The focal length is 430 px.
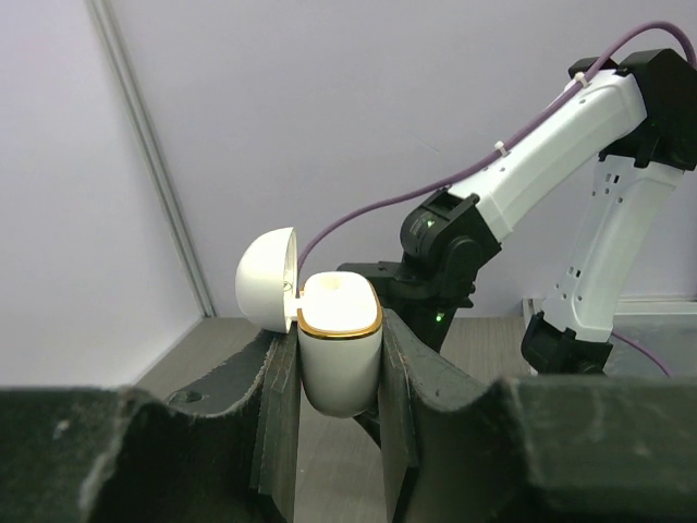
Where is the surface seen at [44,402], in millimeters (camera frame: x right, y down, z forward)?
(-24, 11, 33)

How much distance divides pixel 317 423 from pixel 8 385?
47.3 cm

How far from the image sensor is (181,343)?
0.92 metres

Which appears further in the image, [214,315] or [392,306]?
[214,315]

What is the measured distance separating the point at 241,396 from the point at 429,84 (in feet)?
2.40

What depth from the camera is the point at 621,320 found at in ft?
2.37

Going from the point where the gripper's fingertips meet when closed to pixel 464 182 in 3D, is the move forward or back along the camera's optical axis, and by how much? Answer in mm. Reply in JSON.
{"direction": "forward", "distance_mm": 249}

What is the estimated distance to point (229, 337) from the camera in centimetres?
90.8

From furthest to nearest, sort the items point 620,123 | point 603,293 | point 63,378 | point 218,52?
point 218,52, point 63,378, point 603,293, point 620,123

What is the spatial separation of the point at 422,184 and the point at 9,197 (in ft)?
2.20

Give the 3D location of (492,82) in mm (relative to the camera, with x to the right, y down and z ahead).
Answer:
(231, -293, 686)

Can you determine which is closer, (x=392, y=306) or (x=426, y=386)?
(x=426, y=386)

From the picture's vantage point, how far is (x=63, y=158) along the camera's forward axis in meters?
0.73

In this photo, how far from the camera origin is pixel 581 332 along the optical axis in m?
0.45

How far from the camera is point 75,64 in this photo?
0.75m

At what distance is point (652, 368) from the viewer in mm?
606

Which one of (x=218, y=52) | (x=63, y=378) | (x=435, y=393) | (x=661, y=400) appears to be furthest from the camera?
(x=218, y=52)

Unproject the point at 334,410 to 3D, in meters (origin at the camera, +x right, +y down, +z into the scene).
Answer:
(-0.004, 0.039, 0.114)

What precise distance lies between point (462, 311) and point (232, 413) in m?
0.85

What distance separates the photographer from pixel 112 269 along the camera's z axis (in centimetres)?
81.9

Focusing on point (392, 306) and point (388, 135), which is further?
point (388, 135)

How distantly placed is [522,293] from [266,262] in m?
0.80

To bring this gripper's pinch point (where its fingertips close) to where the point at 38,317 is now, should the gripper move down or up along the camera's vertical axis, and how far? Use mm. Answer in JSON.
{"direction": "down", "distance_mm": 69}

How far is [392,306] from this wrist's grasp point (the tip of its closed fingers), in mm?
237

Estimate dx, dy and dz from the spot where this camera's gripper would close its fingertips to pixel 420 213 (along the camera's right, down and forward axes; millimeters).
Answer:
(71, -66, 257)

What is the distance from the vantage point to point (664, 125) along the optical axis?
0.37 metres

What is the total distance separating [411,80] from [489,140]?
0.547ft
